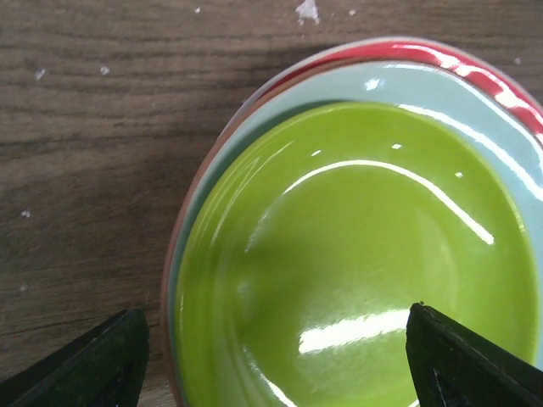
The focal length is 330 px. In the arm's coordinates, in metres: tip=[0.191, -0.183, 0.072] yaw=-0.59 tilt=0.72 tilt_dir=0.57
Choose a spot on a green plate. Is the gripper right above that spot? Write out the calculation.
Green plate: pixel (359, 212)
Where the gripper would land: (248, 315)
Gap right in the image ≈ 0.045 m
Gap up in the image ≈ 0.041 m
Image right, in the arm's axes = (cos(yaw), sin(yaw)) = (cos(-0.59), sin(-0.59)) = (0.831, -0.556)
Image up, in the arm's axes = (-sin(yaw), cos(yaw)) = (0.556, 0.831)
Move = gap right × image right + gap up × image up = 0.045 × (0.831, -0.556) + 0.041 × (0.556, 0.831) = (0.060, 0.009) m
Goal = tip + move = (0.191, -0.183) + (0.060, 0.009) = (0.251, -0.174) m
Length of the move = √(0.060² + 0.009²) = 0.061 m
Lined up (within 0.02 m)? 0.061 ≥ 0.02, so no
